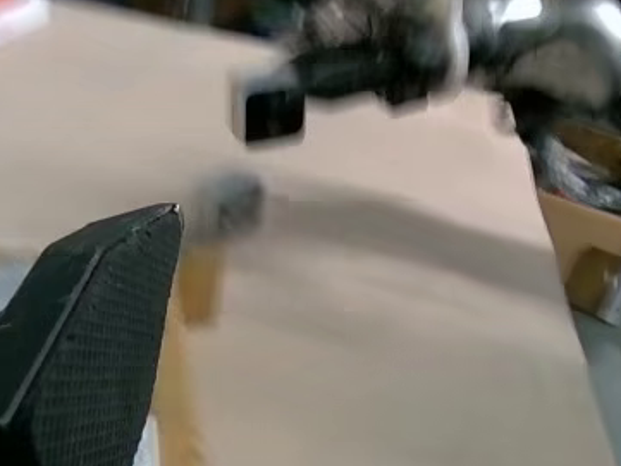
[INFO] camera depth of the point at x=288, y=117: 0.44 m.
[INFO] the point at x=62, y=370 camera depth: 0.07 m.
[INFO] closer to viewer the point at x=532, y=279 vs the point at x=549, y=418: The point at x=549, y=418.
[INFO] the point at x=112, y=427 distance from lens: 0.08 m.
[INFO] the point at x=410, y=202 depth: 0.53 m.
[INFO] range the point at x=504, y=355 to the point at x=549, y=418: 0.05 m.
